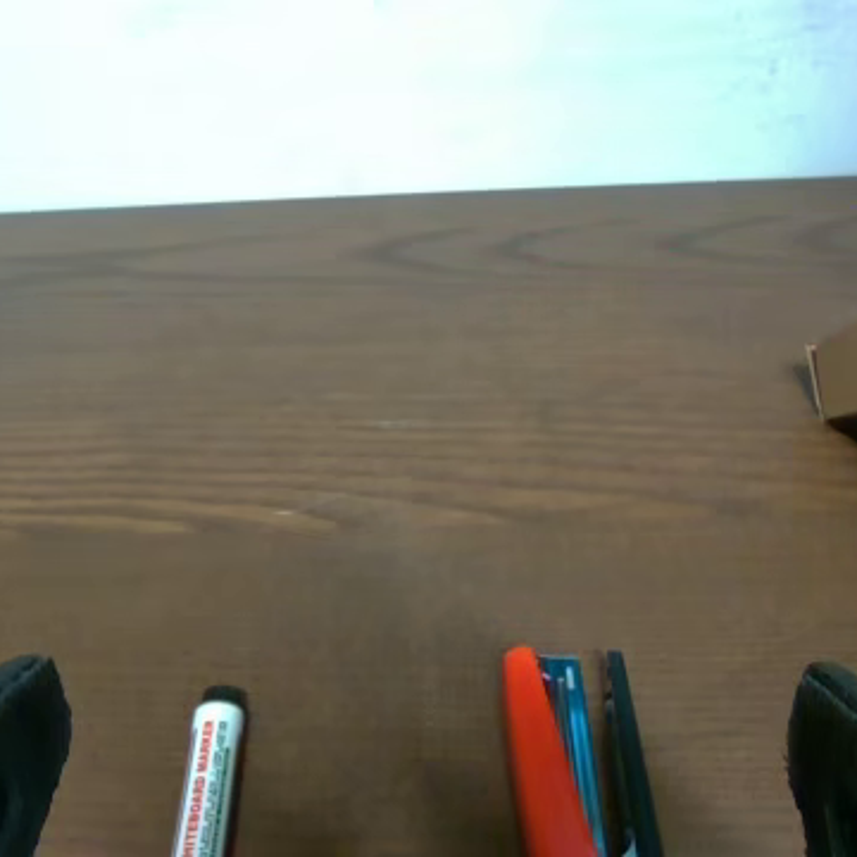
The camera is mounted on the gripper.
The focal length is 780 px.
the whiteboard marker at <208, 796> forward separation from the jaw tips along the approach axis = 0.086m.
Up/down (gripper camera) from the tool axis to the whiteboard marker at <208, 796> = Down.
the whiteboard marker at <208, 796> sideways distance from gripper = 0.061m left.
